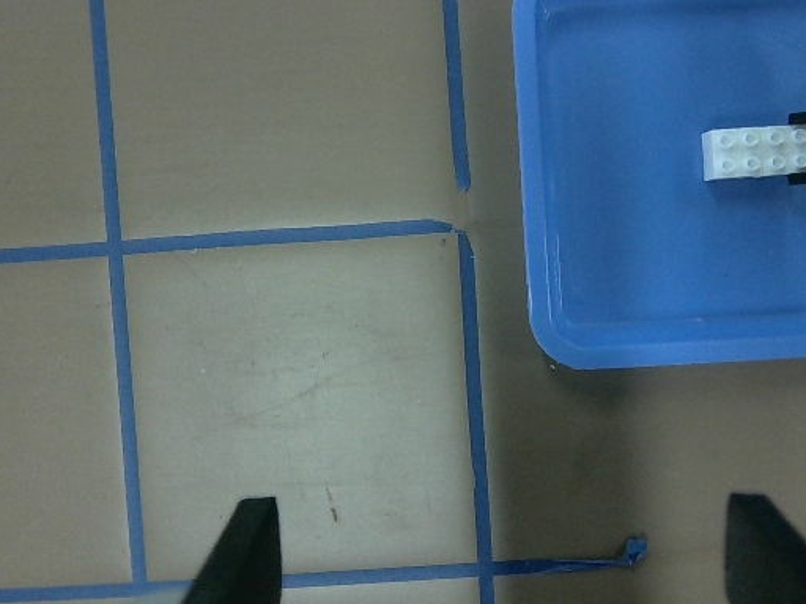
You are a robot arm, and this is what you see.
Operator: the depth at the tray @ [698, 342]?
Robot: 47.0 centimeters
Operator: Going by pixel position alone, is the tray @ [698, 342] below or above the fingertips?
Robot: above
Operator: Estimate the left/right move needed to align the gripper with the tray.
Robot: right 14.8 centimeters
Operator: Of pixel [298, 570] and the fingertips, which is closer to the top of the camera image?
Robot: the fingertips
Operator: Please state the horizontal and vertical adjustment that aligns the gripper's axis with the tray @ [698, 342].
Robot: right 14.8 centimeters, down 4.0 centimeters
